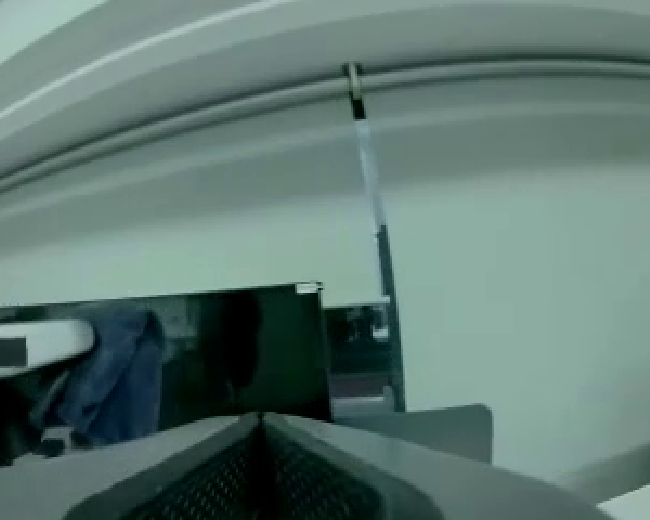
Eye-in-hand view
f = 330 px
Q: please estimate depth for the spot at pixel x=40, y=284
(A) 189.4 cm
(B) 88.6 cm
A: (B)
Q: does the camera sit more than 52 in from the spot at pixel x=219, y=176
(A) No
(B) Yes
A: (A)
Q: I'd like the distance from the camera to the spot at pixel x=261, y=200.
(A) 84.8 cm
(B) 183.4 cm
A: (A)
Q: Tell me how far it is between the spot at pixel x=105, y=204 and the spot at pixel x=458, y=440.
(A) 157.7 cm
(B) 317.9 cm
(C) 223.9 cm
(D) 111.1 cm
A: (D)
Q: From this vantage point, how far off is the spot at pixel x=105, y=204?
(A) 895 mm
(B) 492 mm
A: (A)
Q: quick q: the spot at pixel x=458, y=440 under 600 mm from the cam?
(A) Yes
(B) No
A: (A)
